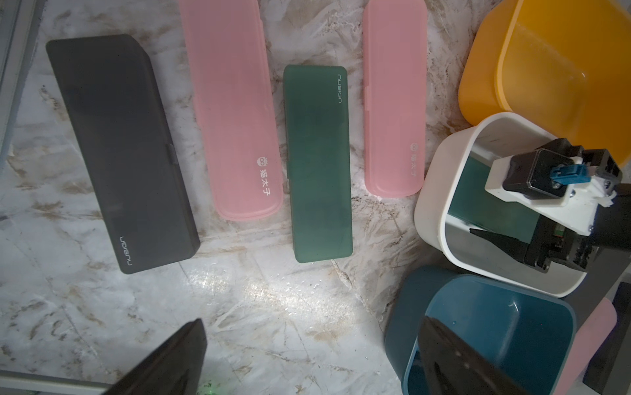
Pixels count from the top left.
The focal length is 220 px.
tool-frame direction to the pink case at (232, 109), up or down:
up
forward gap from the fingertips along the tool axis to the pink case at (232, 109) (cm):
17.7
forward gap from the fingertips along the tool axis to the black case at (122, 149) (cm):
13.7
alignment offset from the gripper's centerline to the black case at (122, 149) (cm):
left 17.0 / up 4.0
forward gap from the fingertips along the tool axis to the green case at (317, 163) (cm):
17.1
